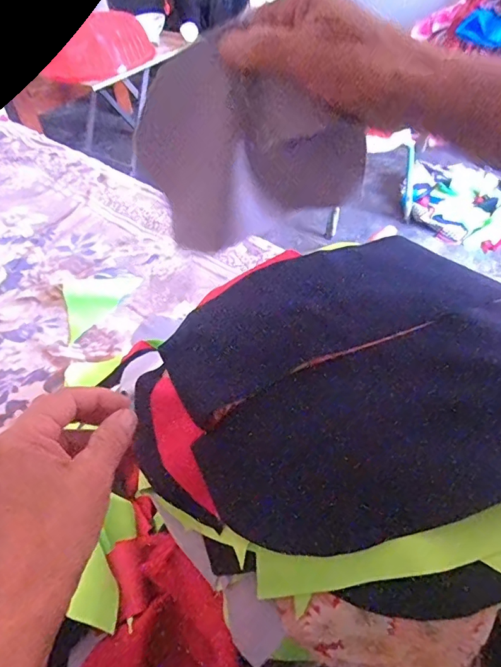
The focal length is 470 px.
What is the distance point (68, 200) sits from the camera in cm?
113.9

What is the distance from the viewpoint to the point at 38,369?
77.6 cm

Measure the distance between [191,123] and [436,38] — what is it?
2.662 metres

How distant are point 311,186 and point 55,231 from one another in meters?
0.886

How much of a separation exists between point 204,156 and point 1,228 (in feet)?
3.136

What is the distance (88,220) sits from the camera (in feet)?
3.562

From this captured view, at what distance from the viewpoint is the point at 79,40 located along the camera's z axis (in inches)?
76.92

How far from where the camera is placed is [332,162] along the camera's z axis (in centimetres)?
30.6

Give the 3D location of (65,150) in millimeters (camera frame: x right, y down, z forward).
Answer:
(-526, -519, 1334)

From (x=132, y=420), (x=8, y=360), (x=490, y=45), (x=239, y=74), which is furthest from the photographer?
(x=490, y=45)

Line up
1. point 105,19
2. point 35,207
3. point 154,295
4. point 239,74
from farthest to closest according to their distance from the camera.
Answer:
point 105,19, point 35,207, point 154,295, point 239,74

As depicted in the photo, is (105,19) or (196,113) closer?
(196,113)

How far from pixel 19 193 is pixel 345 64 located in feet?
3.766

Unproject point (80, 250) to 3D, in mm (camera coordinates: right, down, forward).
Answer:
(-364, -178, 1005)

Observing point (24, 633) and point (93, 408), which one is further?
point (93, 408)

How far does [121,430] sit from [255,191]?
178 millimetres

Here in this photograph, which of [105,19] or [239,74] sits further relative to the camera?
[105,19]

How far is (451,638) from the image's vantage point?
26.5 cm

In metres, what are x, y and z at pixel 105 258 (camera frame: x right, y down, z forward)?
(-0.303, -0.158, 0.982)

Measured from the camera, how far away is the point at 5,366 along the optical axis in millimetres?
789

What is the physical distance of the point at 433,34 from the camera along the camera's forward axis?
239.9 cm

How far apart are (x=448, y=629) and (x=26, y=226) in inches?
43.75

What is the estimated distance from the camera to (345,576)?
0.877 feet
